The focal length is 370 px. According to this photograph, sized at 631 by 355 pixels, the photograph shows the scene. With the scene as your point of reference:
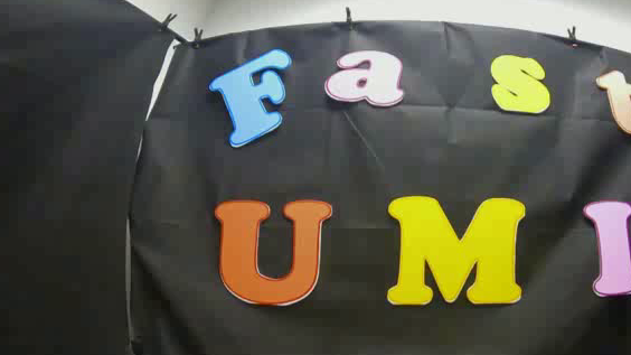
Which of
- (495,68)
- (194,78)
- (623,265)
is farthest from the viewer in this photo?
(194,78)

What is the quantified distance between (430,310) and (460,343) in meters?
0.121

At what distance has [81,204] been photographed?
78.2cm

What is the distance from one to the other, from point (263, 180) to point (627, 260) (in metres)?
0.995

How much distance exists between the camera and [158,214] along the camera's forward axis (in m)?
0.945

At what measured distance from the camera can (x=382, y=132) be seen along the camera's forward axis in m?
0.914

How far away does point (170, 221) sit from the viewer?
938mm

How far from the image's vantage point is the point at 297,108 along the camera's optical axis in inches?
39.08

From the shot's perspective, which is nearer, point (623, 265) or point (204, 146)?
point (623, 265)

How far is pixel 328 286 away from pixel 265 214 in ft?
0.858

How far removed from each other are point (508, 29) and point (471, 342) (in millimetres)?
1068

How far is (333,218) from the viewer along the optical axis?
2.841ft

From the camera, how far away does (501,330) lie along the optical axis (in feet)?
2.263

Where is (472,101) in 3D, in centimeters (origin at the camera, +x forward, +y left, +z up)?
(89.1, -41.0, 25.2)

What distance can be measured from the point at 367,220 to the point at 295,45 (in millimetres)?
669

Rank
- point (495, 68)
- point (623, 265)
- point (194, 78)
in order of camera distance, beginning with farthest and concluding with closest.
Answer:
point (194, 78) → point (495, 68) → point (623, 265)

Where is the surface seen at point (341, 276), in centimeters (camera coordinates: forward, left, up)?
(81.6, -5.9, -26.4)

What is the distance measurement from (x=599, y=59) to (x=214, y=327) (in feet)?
4.899

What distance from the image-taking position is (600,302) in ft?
2.069

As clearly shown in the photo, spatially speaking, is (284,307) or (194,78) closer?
(284,307)

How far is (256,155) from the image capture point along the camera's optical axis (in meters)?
0.972

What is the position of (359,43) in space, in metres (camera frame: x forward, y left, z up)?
(1.032, -0.114, 0.475)
